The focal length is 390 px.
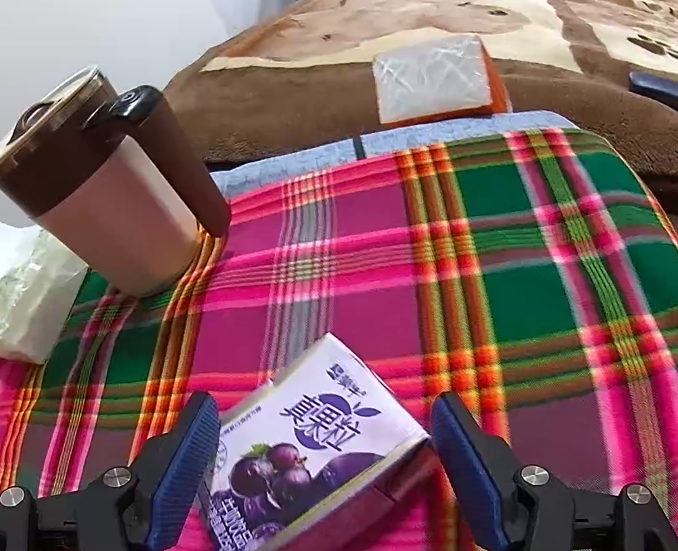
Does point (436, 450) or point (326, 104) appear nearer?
point (436, 450)

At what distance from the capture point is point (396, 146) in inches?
9.31

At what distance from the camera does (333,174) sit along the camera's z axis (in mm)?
226

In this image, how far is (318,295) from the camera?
0.596 feet

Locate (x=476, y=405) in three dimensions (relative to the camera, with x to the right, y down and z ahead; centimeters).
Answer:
(5.0, 4.6, 12.8)

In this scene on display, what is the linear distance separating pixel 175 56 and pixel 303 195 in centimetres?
146.6

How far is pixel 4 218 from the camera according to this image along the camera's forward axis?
2.647 ft

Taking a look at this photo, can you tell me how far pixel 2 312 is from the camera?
0.191 m

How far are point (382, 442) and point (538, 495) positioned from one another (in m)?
0.045

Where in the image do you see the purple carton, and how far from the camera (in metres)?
(311, 451), 0.100 metres

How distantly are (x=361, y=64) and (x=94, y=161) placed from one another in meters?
0.450

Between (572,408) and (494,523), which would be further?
(572,408)

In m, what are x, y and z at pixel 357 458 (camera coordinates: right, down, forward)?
(0.005, 0.049, 0.096)

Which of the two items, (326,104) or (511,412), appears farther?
(326,104)

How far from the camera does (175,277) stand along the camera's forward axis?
223 mm

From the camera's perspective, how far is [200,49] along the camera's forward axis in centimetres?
136.9

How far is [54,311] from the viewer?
0.227 meters

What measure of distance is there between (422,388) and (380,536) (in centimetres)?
5.7
